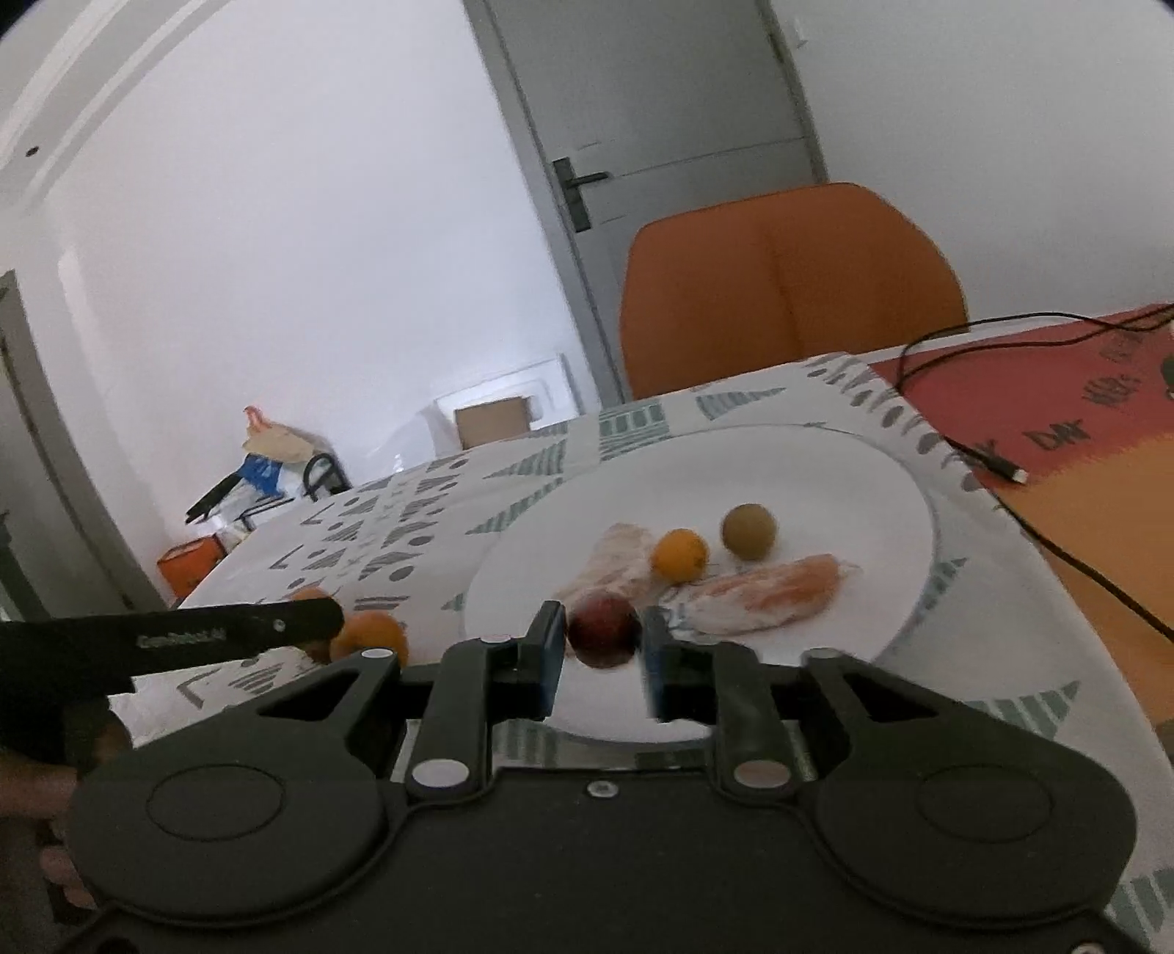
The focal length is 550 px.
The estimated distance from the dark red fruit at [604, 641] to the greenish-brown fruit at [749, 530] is 137 mm.
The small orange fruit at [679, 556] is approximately 25 mm in width.
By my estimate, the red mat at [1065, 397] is 282 mm from the camera.
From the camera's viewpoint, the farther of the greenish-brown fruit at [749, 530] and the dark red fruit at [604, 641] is the greenish-brown fruit.
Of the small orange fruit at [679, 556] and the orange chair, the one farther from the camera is the orange chair.
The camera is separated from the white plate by 241 mm.
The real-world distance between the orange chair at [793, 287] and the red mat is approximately 448 mm.
